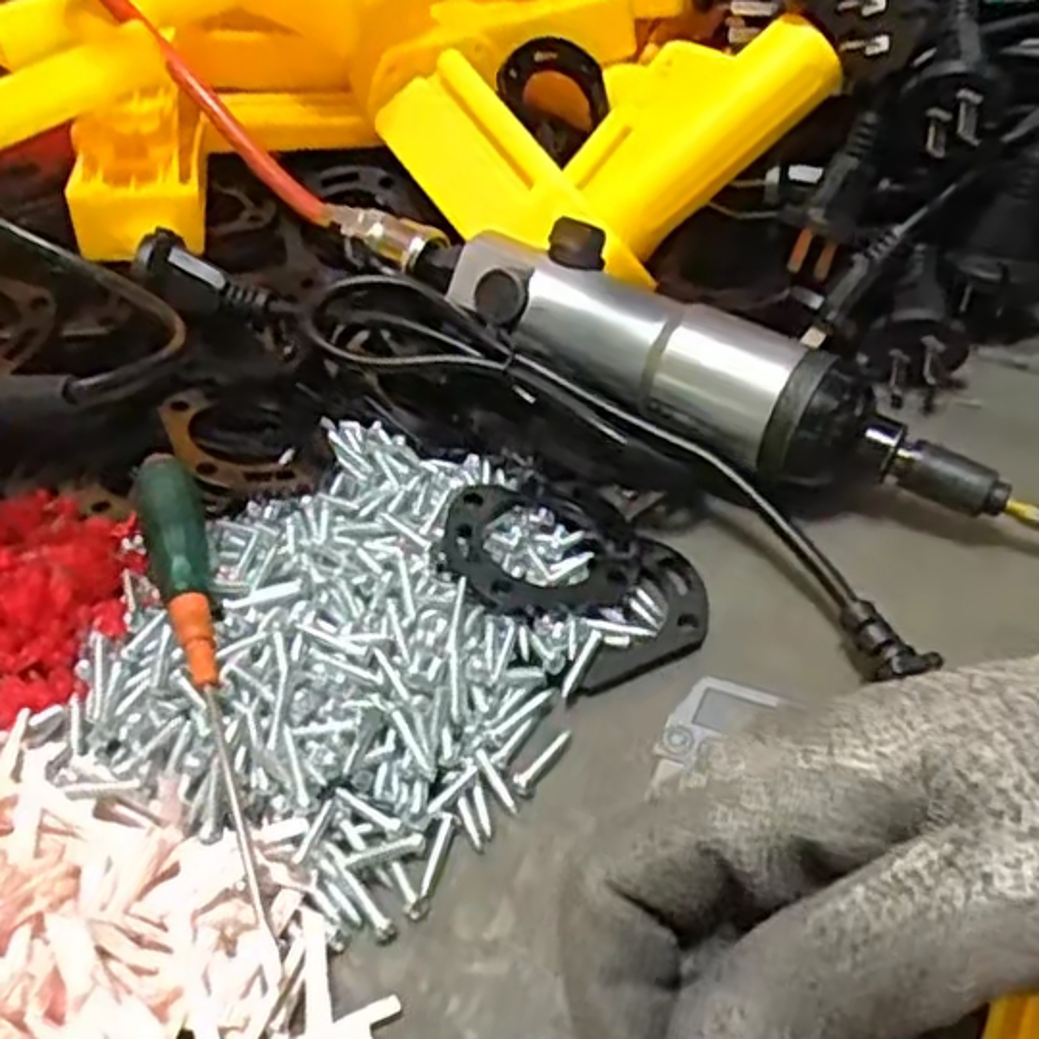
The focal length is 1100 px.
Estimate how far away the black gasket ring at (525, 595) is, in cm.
33.0
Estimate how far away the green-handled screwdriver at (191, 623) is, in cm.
28.3
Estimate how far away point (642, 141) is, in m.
0.39
